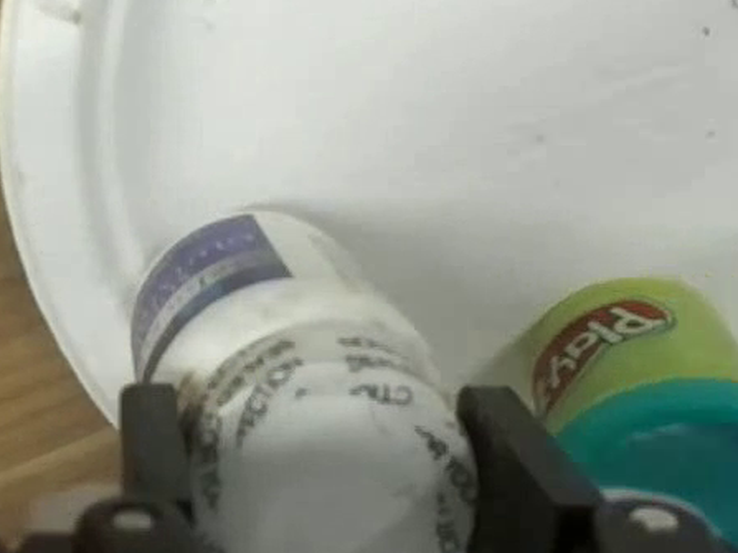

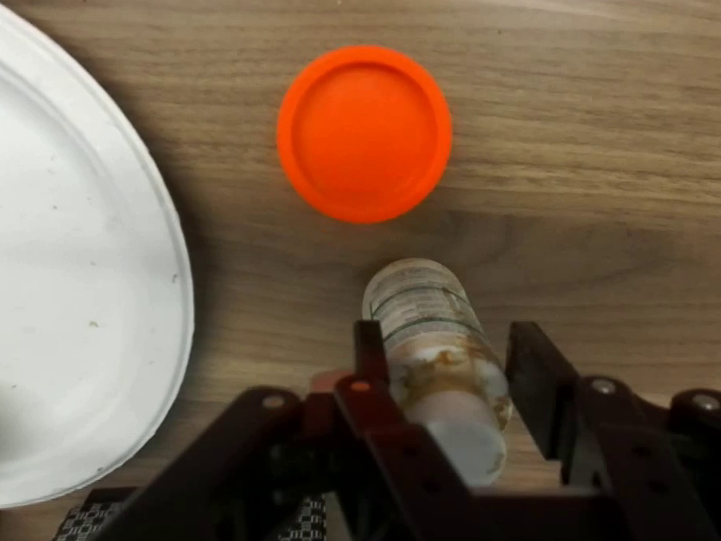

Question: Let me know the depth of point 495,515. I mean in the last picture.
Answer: 8.9 centimetres

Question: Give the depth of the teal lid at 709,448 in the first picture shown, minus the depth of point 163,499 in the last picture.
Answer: 12.8 centimetres

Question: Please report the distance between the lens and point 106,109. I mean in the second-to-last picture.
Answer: 21.6 centimetres

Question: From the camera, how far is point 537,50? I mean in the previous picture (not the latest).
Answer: 24.3 centimetres

